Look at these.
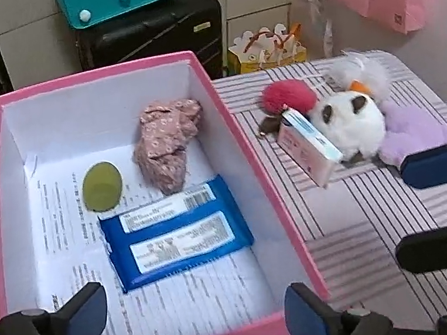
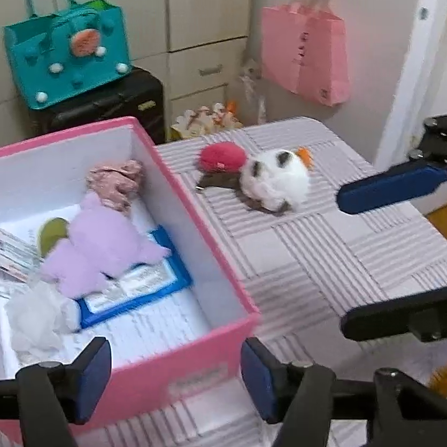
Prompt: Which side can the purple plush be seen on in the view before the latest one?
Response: Right.

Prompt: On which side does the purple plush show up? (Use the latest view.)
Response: Left.

